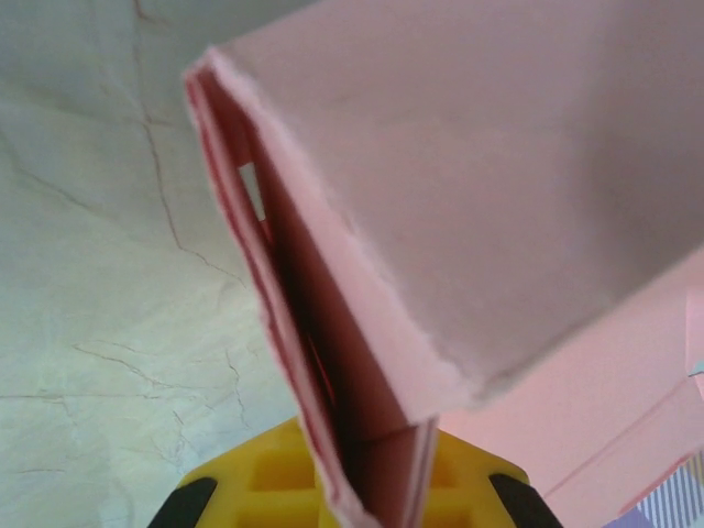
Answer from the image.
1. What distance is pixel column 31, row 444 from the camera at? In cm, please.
about 10.9 centimeters
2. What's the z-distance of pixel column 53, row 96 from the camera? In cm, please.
about 5.2 centimeters
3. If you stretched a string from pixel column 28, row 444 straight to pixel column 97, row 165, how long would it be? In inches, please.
about 3.4 inches
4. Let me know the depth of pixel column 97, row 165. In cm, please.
about 6.2 centimeters
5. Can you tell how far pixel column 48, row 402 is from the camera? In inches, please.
about 3.9 inches
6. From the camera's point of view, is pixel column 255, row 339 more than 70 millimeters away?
yes
